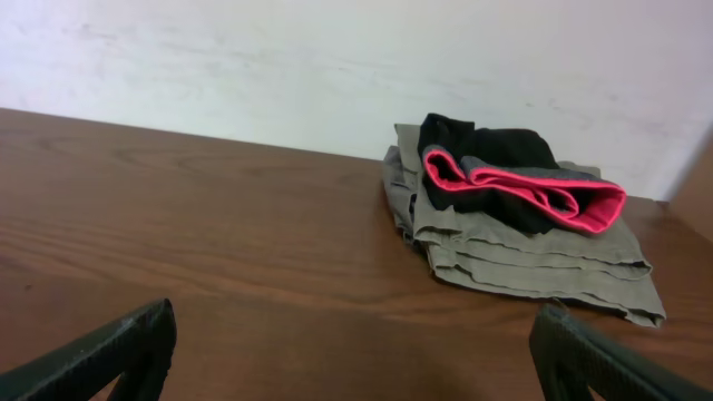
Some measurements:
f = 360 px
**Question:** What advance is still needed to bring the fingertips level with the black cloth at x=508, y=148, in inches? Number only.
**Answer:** 14.4

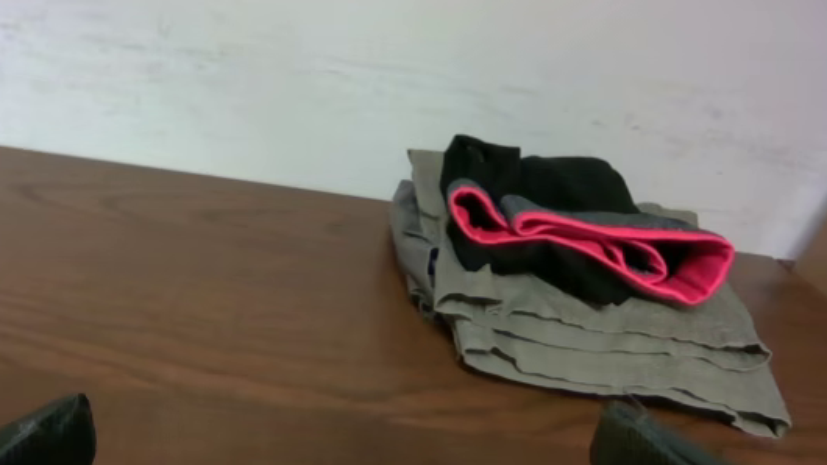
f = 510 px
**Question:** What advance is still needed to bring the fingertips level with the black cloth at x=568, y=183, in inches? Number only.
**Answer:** 14.4

